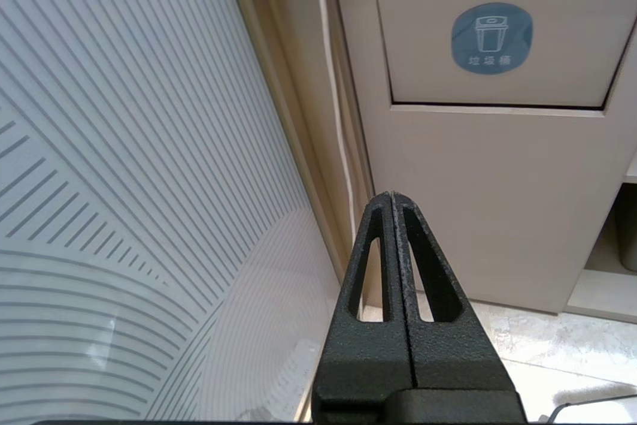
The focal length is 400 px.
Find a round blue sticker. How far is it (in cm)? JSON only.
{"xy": [493, 26], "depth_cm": 48.9}
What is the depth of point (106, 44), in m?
0.299
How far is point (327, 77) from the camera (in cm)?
53.8
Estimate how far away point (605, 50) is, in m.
0.478
